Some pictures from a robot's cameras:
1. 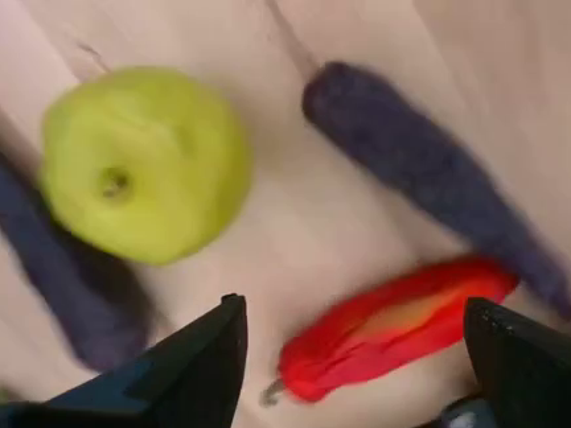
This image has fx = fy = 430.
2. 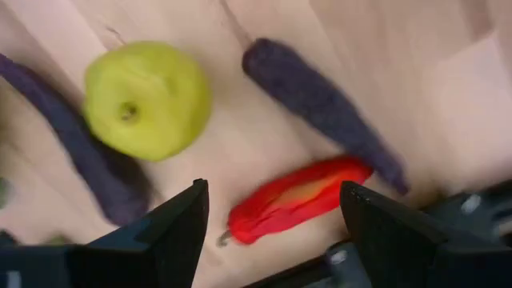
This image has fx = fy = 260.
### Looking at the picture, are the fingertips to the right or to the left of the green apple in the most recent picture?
right

